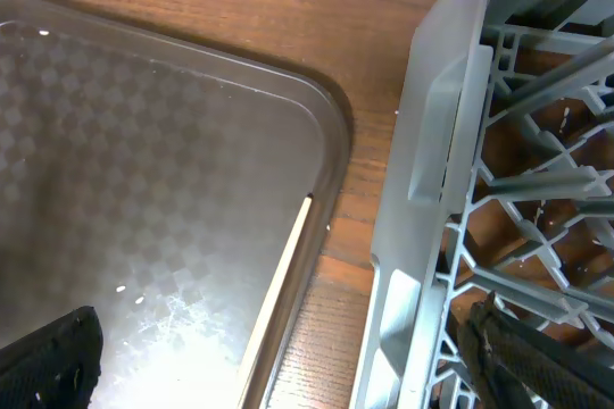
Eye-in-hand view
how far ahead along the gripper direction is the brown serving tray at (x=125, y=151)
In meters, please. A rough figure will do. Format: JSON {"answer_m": 0.17}
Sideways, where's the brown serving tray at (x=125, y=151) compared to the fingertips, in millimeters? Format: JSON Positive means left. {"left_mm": 105}
